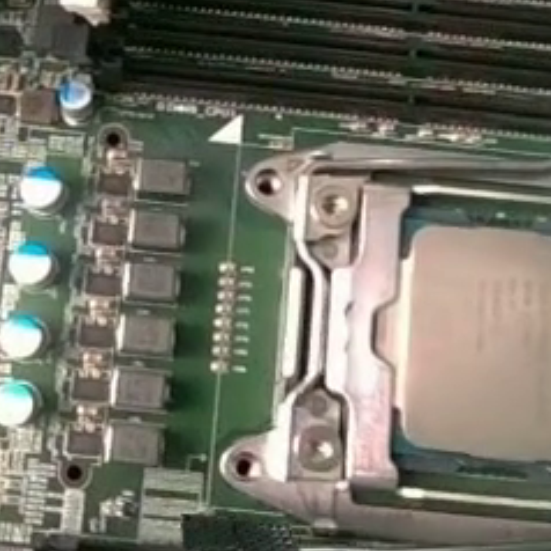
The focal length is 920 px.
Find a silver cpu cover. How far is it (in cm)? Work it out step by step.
Location: (496, 387)
Edges: (485, 547), (505, 161)
Apparent size = sqrt((505 - 485)^2 + (547 - 161)^2) = 387 px
Actual size: about 7.5 cm
Distance = focal length * actual size / apparent size = 920 * 7.5 / 387 = 17.8 cm
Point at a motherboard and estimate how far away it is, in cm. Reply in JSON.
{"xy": [28, 353], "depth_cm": 17.0}
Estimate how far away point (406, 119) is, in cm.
18.9
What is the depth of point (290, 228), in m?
0.18
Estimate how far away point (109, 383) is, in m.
0.18
